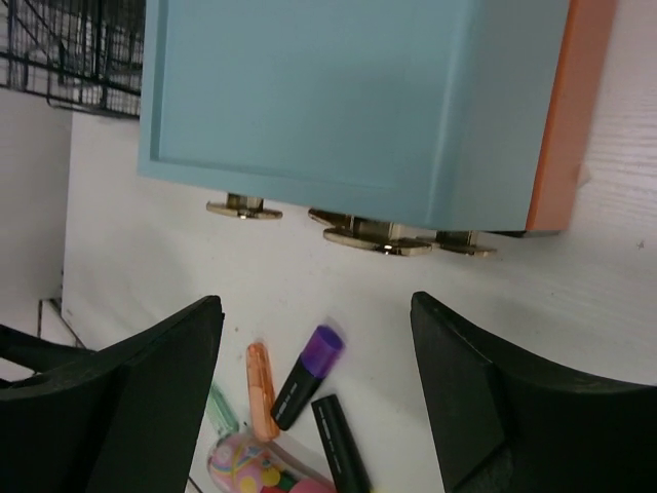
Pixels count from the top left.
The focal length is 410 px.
Q: From this vantage point, how far off is the brass handle seen at [240, 205]?
A: About 189 millimetres.
Q: Please estimate how far the small teal-topped drawer box seen at [388, 110] lies ahead of the gripper tips along its pointing axis.
A: About 13 millimetres.
Q: Which way is the pen tube seen at [350, 477] from the fingertips, left or right, and how far?
A: Right by 19 millimetres.
Q: Does aligning the hand with the brass handle seen at [240, 205] involve moving right? Write 1 for yes and 0 for no.
A: 0
Q: How much lateral travel brings the tool tip in line with the small teal-topped drawer box seen at [388, 110]?
A: Right by 20 millimetres.
